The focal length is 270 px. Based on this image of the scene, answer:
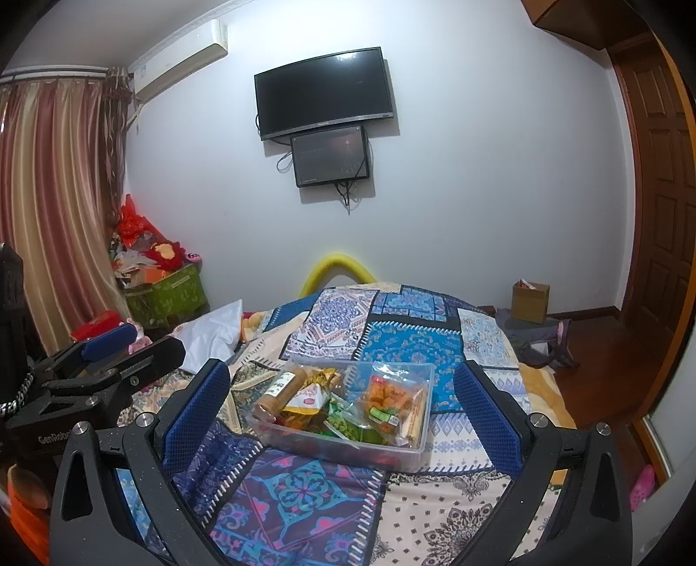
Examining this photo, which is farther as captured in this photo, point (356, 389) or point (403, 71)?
point (403, 71)

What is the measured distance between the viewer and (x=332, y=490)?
27.9 cm

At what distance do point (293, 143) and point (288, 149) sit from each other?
11.0 centimetres

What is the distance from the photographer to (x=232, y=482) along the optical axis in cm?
29.3

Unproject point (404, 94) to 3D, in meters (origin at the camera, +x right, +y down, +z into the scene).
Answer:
(0.338, -1.016, 1.112)

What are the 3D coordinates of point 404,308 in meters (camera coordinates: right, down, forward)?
(0.164, 0.049, 0.669)

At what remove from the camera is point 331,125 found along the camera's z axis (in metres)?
1.20

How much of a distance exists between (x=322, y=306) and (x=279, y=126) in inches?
42.52

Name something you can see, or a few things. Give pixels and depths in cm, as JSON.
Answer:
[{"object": "cardboard box", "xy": [530, 300], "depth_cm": 109.6}]

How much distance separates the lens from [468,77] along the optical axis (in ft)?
3.23

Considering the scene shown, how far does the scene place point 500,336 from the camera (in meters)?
0.56

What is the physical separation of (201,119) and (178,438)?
192.5 cm

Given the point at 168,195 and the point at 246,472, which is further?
the point at 168,195

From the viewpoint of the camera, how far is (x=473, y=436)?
313mm

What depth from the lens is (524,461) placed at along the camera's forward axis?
0.163 feet

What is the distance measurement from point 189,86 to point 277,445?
2099 mm

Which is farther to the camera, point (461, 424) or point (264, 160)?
point (264, 160)

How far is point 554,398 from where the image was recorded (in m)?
0.34
